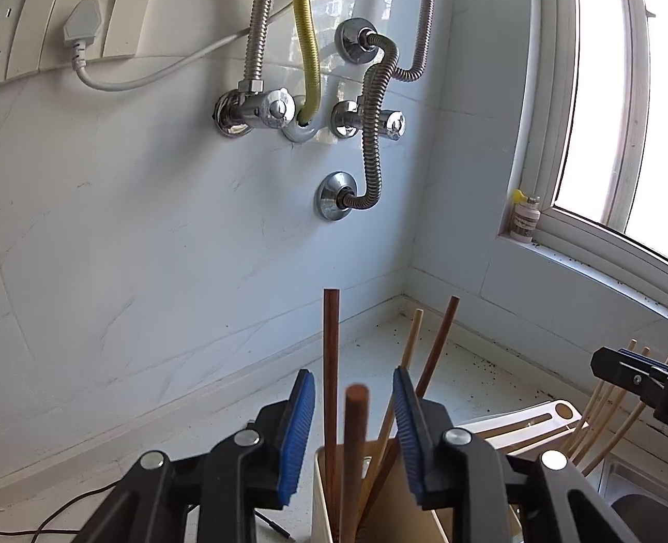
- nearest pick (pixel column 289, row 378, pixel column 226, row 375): Pixel column 226, row 375.
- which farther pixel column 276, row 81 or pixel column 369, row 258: Pixel column 369, row 258.
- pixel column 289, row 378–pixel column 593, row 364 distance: 38.2 cm.
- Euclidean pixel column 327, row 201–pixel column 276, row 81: 15.9 cm.
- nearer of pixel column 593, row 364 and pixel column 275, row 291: Pixel column 593, row 364.
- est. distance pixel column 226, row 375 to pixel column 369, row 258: 27.8 cm.
